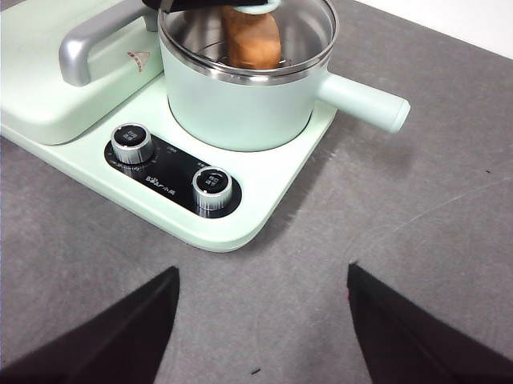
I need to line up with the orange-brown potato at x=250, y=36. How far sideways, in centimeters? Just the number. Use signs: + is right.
-1.1
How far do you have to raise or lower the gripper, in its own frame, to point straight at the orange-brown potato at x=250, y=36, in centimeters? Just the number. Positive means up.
8.4
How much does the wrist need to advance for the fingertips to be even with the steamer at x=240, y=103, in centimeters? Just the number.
20.0
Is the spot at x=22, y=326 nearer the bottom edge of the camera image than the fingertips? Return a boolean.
True
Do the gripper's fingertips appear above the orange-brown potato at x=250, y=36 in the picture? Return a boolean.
False
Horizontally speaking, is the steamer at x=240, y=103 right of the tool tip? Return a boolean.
False
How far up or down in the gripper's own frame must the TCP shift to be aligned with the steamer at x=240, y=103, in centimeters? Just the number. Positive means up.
3.2
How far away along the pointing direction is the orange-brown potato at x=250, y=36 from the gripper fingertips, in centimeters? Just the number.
24.2
